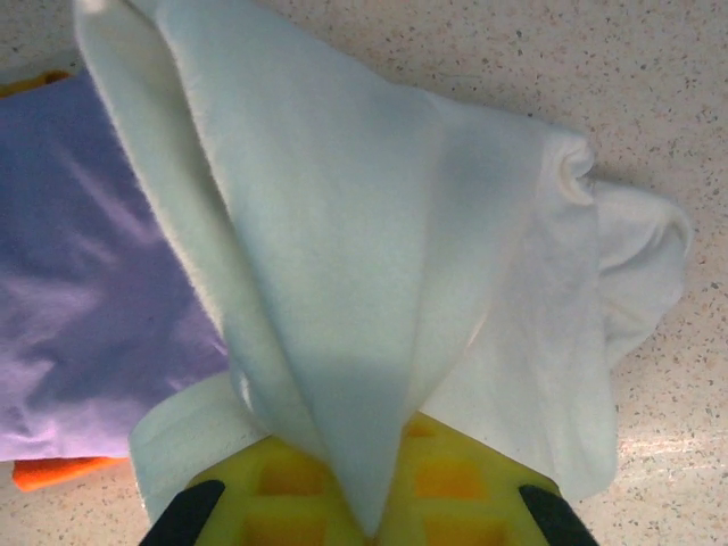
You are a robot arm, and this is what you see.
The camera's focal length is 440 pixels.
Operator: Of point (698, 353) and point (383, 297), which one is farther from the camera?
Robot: point (698, 353)
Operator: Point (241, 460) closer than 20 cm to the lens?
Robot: yes
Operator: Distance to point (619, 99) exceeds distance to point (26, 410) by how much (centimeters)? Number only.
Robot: 5.4
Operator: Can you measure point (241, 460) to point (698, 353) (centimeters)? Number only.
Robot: 30.9
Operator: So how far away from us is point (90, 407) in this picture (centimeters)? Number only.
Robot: 22.1
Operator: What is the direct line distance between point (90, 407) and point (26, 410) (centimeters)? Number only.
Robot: 3.2
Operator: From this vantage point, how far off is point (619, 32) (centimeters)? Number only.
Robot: 27.3
